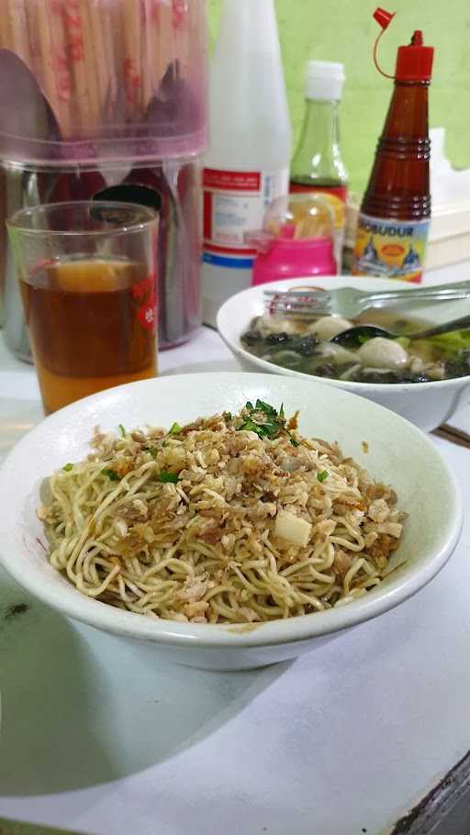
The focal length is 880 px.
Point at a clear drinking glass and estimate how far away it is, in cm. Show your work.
Position in the image: (88, 295)
Endpoints: (83, 203), (94, 392)
Size in pixels = √((94 − 83)² + (392 − 203)²) = 189 px
True size ≈ 11.8 cm
Distance from the camera = focal length × true size / size in pixels = 880 × 11.8 / 189 = 54.9 cm
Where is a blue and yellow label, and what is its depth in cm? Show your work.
Position in the image: (390, 248)
Endpoints: (354, 247), (425, 250)
Size in pixels = √((425 − 354)² + (250 − 247)²) = 71 px
True size ≈ 5.4 cm
Distance from the camera = focal length × true size / size in pixels = 880 × 5.4 / 71 = 66.9 cm
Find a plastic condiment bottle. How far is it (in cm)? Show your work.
Position in the image: (398, 173)
Endpoints: (387, 276), (415, 32)
Size in pixels = √((415 − 387)² + (276 − 32)²) = 246 px
True size ≈ 18.6 cm
Distance from the camera = focal length × true size / size in pixels = 880 × 18.6 / 246 = 66.5 cm
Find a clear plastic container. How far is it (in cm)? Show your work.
Position in the image: (295, 239)
Endpoints: (259, 283), (326, 200)
Size in pixels = √((326 − 259)² + (283 − 200)²) = 107 px
True size ≈ 8.2 cm
Distance from the camera = focal length × true size / size in pixels = 880 × 8.2 / 107 = 67.4 cm
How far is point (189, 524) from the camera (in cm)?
42.8
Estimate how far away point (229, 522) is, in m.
0.427
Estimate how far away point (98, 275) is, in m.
0.548
